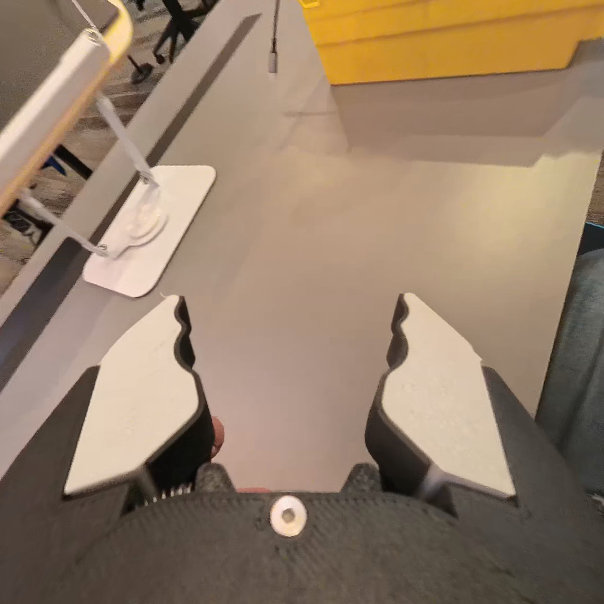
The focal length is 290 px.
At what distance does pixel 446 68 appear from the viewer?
349 mm

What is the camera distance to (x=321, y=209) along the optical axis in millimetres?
338

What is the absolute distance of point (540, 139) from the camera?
0.933 ft

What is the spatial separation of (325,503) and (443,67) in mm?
451

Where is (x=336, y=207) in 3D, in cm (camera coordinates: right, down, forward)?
(3.7, -10.4, 33.1)

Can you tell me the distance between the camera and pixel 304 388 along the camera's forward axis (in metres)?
0.255

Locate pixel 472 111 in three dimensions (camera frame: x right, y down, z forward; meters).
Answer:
(0.179, -0.200, 0.324)

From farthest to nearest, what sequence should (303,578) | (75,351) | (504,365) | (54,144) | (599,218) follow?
(599,218) > (75,351) > (54,144) > (504,365) > (303,578)

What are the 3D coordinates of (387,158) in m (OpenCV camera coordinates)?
(0.094, -0.160, 0.337)

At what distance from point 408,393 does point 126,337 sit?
0.088 metres

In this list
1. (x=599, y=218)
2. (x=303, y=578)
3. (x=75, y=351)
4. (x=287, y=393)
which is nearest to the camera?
(x=303, y=578)

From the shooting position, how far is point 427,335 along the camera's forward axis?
0.320ft

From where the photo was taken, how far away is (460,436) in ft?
0.215

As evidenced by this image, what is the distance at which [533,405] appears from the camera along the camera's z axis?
200 millimetres

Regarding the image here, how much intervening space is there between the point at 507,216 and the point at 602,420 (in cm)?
17.1

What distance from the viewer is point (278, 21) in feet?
1.880

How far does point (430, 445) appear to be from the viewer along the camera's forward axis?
0.208ft

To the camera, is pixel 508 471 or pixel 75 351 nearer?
pixel 508 471

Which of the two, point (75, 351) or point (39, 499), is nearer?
point (39, 499)

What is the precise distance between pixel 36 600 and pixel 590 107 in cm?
44.1

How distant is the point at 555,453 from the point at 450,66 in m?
0.422

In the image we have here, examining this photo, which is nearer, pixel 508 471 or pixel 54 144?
pixel 508 471

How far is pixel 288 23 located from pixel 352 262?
0.539m
